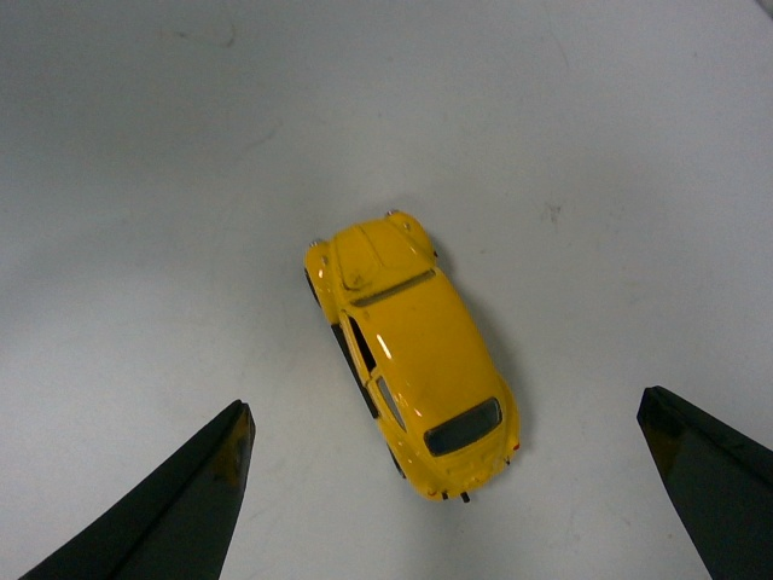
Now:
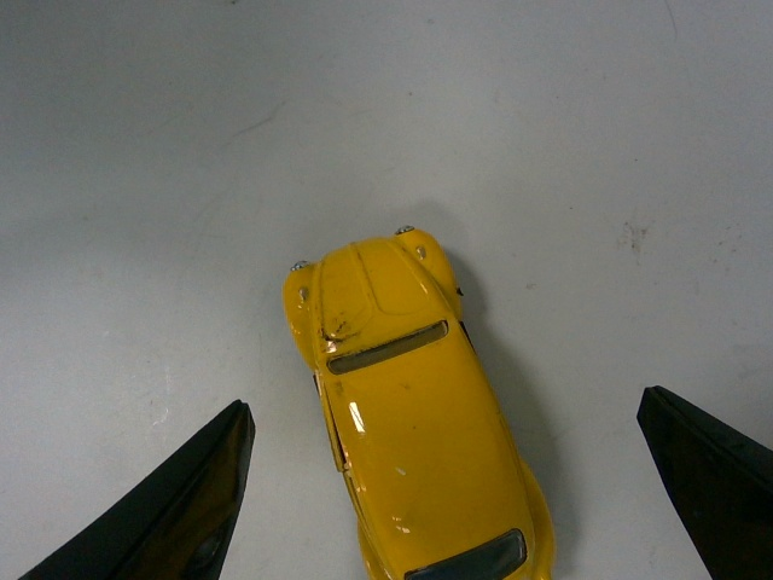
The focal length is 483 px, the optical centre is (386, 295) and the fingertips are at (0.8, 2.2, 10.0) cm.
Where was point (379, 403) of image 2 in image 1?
[395, 321]
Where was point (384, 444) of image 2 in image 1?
[402, 347]
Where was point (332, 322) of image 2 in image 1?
[350, 277]
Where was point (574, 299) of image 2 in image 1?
[514, 258]
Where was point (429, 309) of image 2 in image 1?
[418, 264]
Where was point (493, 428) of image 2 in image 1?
[474, 334]
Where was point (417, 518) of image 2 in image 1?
[429, 394]
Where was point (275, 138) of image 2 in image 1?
[277, 151]
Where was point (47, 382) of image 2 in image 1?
[108, 353]
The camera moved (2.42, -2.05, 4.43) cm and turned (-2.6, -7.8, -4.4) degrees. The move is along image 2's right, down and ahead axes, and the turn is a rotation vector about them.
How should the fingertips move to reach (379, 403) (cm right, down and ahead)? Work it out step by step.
In image 1: (395, 321)
Lens distortion: small
With the camera's turn undone = (395, 321) rotated by (2.6, 7.8, 4.4) degrees = (460, 302)
Shift in y = 302 - 403 = -101 px
Pixels from centre = 302 - 295 = 7 px
Depth = (focal length × move down - pixels from centre × move ahead) / shift = (483 × (-2.05) - 7 × 4.43) / (-101) = (-990.15 - 31.01) / (-101) = -1021.16 / (-101) = 10.1 cm
Right of the camera = (x - centre x) × depth / focal length = (379 - 386) × 10.1 / 483 = -0.1 cm
Down from the camera = (y - centre y) × depth / focal length = (403 - 295) × 10.1 / 483 = 2.3 cm
Offset = (right, down, depth) - fingertips = (-0.1, 2.3, 10.1) - (0.8, 2.2, 10.0) = (-0.9, 0.1, 0.1) cm
Would the fingertips close on that exact spot? yes
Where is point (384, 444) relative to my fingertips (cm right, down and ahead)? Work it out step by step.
In image 1: (402, 347)
Lens distortion: small
With the camera's turn undone = (402, 347) rotated by (2.6, 7.8, 4.4) degrees = (465, 329)
Shift in y = 329 - 444 = -115 px
Pixels from centre = 329 - 295 = 34 px
Depth = (focal length × move down - pixels from centre × move ahead) / shift = (483 × (-2.05) - 34 × 4.43) / (-115) = (-990.15 - 150.62) / (-115) = -1140.77 / (-115) = 9.9 cm
Right of the camera = (x - centre x) × depth / focal length = (384 - 386) × 9.9 / 483 = 0.0 cm
Down from the camera = (y - centre y) × depth / focal length = (444 - 295) × 9.9 / 483 = 3.1 cm
Offset = (right, down, depth) - fingertips = (0.0, 3.1, 9.9) - (0.8, 2.2, 10.0) = (-0.8, 0.9, -0.1) cm
Would the fingertips close on that exact spot? yes
